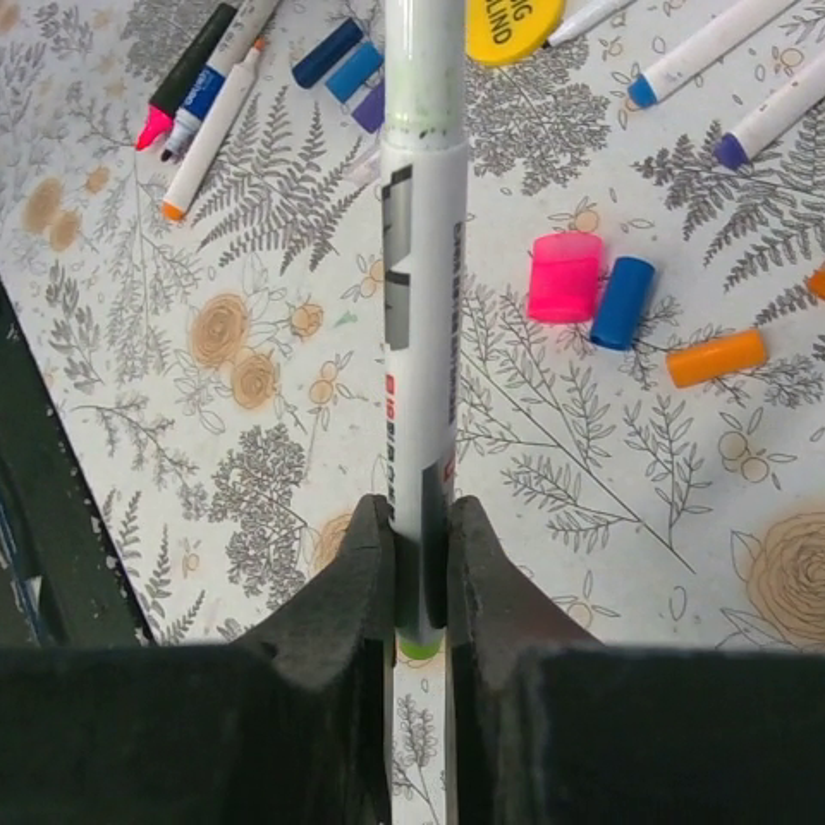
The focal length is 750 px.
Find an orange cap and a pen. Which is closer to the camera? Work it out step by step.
Orange cap: pixel (731, 353), depth ≈ 24.3 cm
Pen: pixel (421, 138), depth ≈ 8.4 cm
Compare the depths: 8.4 < 24.3
Closer to the camera: pen
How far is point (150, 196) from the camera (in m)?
0.437
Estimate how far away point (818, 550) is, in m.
0.225
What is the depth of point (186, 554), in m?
0.352
